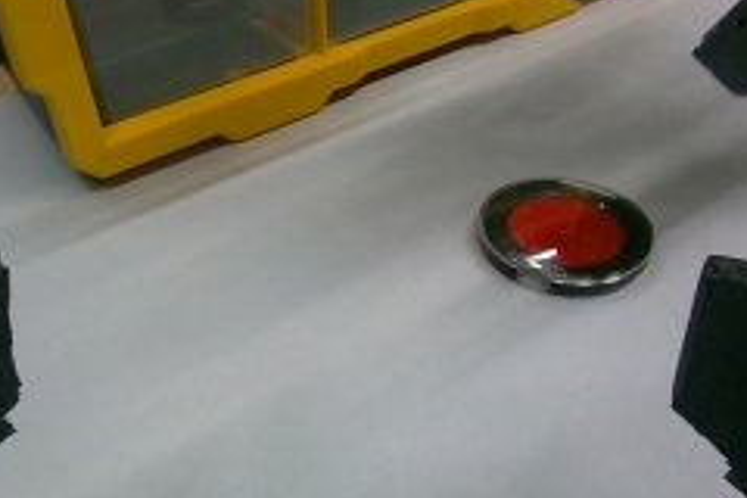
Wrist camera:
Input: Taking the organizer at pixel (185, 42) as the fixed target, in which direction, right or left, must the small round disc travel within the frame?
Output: Left
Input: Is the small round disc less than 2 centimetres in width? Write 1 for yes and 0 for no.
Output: 0
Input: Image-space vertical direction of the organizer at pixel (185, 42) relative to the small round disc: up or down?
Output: Up
